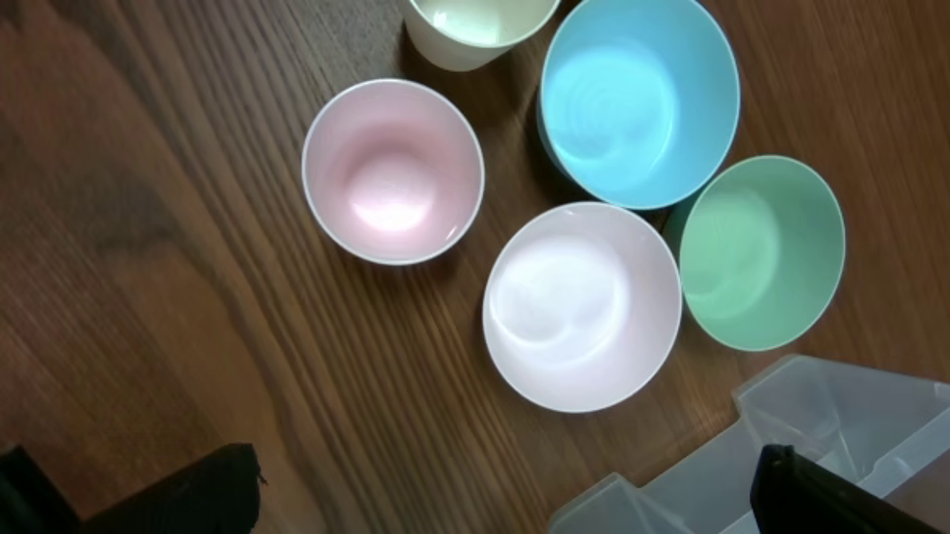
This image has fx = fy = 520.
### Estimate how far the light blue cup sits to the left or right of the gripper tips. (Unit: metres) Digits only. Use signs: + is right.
+0.083

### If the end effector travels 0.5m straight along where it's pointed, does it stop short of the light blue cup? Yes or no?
no

